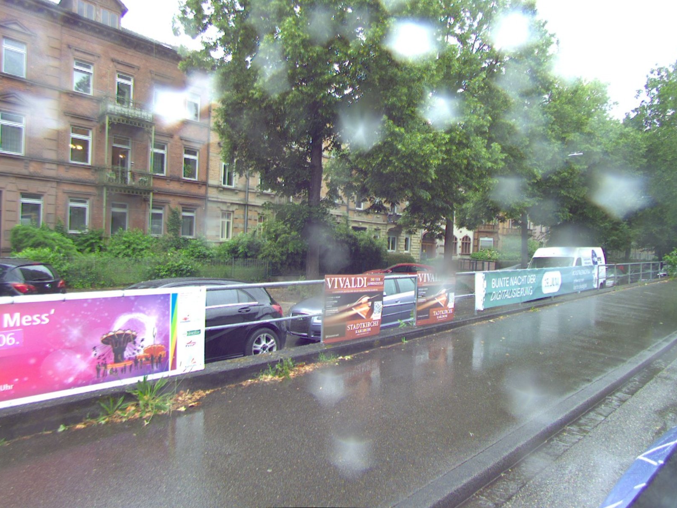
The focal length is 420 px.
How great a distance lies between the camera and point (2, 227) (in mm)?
19312

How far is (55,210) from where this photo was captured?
20.9 meters

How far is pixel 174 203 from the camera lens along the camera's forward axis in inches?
1001

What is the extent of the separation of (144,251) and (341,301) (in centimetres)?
1875

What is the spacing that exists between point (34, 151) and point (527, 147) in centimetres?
2501

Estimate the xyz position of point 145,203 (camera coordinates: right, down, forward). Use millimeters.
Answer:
(-11414, -2874, 24178)

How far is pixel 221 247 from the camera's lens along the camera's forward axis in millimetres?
26153

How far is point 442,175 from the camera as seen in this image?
48.3 ft

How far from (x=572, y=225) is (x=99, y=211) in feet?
123

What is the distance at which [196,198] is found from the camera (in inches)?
1042

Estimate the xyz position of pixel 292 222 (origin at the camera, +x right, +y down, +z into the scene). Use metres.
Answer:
(-1.76, -1.13, 15.84)

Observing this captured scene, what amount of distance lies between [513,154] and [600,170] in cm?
1487

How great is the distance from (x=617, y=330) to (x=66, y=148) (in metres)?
24.3

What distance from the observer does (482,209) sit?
107 ft

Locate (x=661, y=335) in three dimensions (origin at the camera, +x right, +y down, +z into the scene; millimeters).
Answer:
(5297, 1292, 7243)

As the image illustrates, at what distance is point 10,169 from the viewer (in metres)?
19.4

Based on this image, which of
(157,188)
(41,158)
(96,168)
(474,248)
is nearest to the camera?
(41,158)

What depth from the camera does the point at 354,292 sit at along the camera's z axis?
18.6 feet

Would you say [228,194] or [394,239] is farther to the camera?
[394,239]

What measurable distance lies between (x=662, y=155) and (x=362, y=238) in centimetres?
2448

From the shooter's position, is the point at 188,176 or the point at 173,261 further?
the point at 188,176

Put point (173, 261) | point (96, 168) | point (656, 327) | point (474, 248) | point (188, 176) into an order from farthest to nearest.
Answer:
1. point (474, 248)
2. point (188, 176)
3. point (96, 168)
4. point (173, 261)
5. point (656, 327)

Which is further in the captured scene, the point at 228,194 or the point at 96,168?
the point at 228,194
